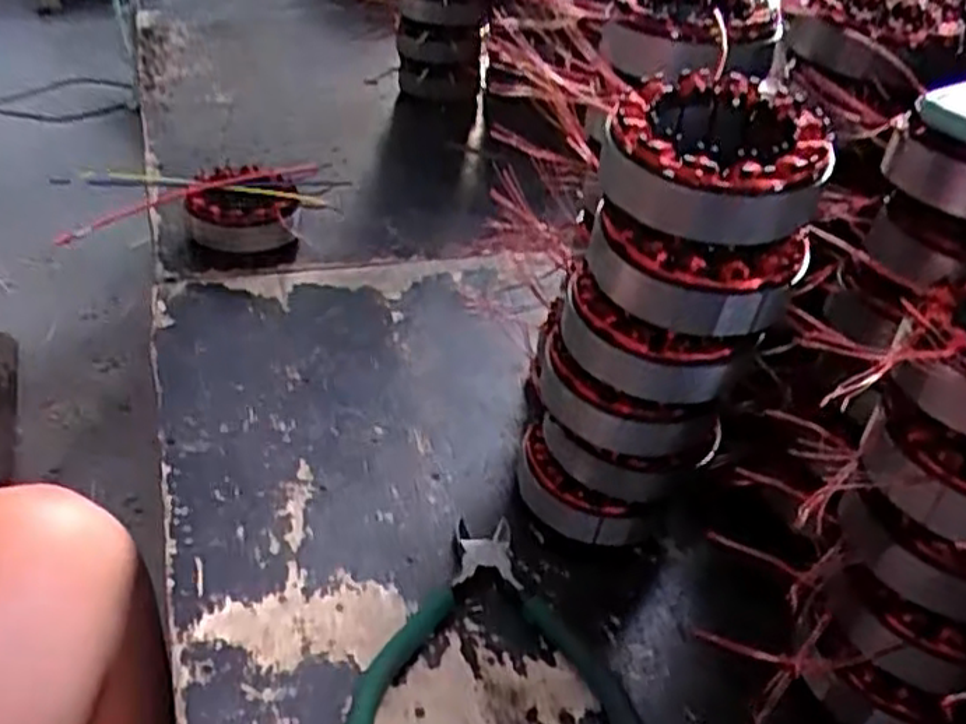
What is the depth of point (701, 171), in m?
0.338
